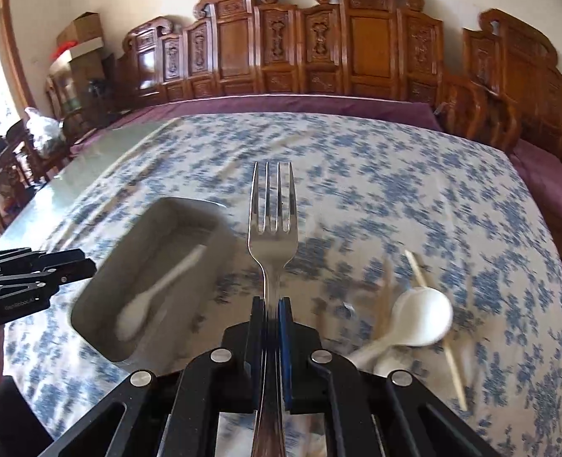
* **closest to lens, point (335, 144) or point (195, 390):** point (195, 390)
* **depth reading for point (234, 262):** 30 cm
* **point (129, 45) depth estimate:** 128 cm
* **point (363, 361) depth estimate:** 20 cm
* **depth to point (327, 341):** 22 cm
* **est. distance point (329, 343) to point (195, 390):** 19 cm
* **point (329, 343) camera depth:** 22 cm
